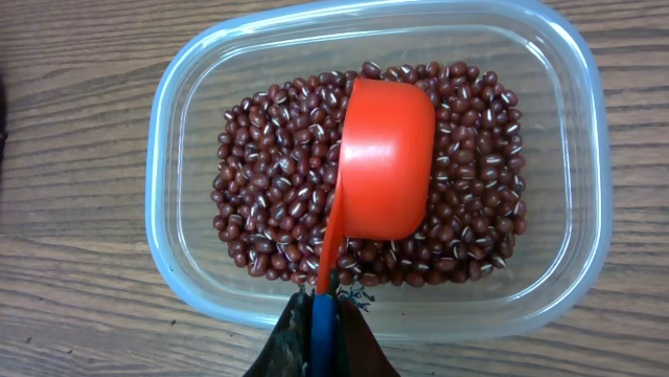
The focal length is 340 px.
Question: How far from the camera would you say the point at (x=539, y=272) is? I need it in inches. Round it.
Answer: 7 inches

Question: camera to the point at (x=208, y=236) distance pls
I need it in inches. Round it.
Answer: 8 inches

Question: The point at (x=25, y=21) and the point at (x=78, y=143): distance? I need it in inches. Round it.
Answer: 4 inches

Question: depth from camera for the point at (x=468, y=337)
I need it in inches. Round it.
Answer: 7 inches

Question: please estimate depth for the point at (x=77, y=298)
I need it in inches. Round it.
Answer: 9 inches

Question: please estimate depth for the point at (x=25, y=21)
I need it in inches. Round it.
Answer: 10 inches

